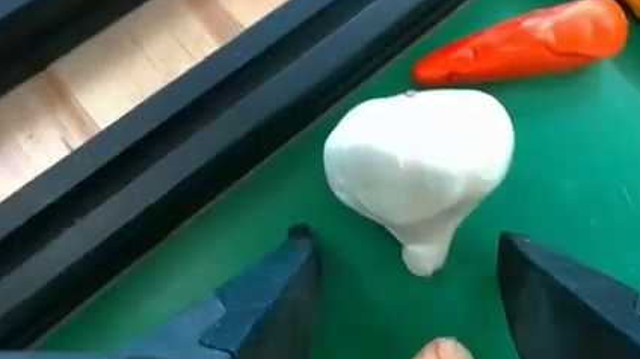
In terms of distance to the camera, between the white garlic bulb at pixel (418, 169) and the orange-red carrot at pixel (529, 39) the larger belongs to the orange-red carrot.
